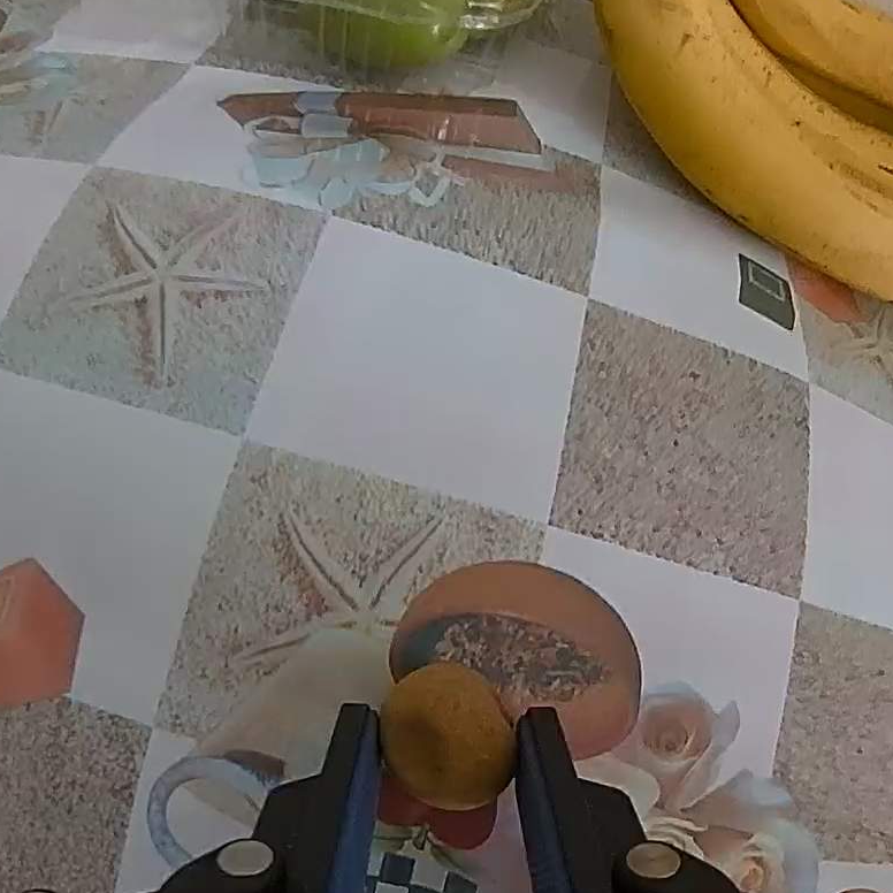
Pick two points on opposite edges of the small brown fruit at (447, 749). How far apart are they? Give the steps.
Physical span ≈ 2.5 cm
Opposite edges: (447, 662), (447, 809)
Span in the image = 809 - 662 = 147 px
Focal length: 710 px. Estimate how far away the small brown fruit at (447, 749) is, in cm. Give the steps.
Distance from the camera = focal length × physical span / span in the image = 710 × 2.5 / 147 = 12.1 cm
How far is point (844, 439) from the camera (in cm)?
17.1
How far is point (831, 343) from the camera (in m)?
0.182
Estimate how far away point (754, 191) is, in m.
0.173
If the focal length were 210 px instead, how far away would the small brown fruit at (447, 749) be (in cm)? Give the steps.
Distance from the camera = focal length × physical span / span in the image = 210 × 2.5 / 147 = 3.6 cm
